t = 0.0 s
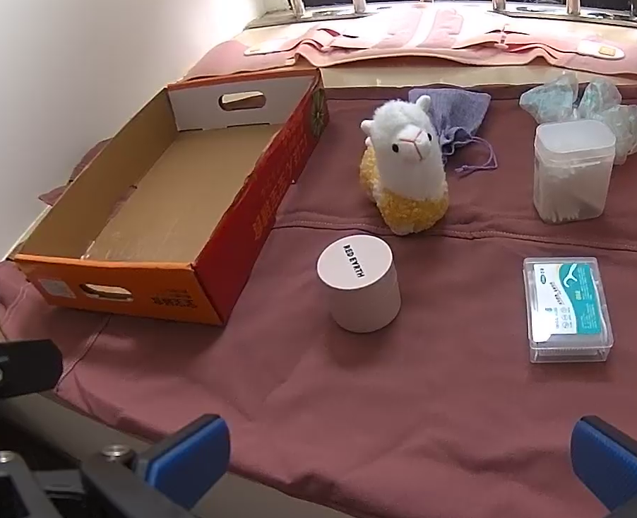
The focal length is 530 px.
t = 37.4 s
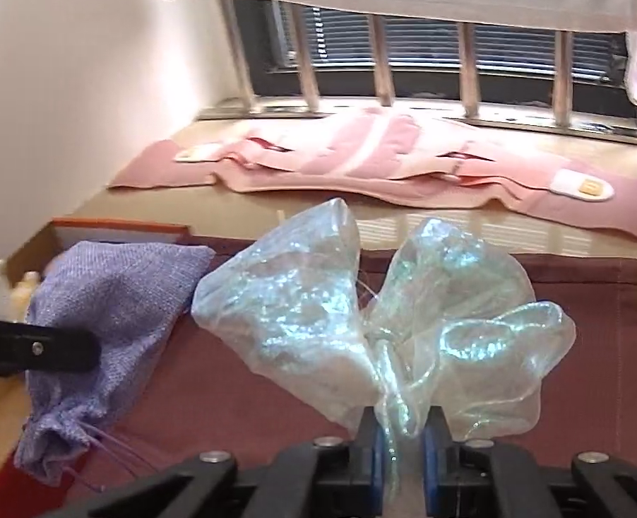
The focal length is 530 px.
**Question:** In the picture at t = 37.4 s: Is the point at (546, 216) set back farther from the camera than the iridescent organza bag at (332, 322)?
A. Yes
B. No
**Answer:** A. Yes

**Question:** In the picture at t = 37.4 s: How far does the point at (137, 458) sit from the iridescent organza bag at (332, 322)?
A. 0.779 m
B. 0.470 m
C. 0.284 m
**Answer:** C. 0.284 m

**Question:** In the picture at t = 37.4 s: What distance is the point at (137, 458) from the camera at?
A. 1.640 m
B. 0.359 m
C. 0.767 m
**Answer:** B. 0.359 m

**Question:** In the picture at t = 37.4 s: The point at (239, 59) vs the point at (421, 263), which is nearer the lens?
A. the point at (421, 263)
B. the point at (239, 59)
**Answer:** A. the point at (421, 263)

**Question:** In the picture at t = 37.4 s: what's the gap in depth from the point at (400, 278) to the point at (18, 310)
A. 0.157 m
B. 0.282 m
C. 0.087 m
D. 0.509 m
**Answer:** B. 0.282 m

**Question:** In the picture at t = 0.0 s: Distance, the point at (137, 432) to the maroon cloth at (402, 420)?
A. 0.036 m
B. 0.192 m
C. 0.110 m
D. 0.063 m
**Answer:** B. 0.192 m

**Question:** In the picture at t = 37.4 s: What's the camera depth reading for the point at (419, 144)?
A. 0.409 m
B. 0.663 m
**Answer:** B. 0.663 m

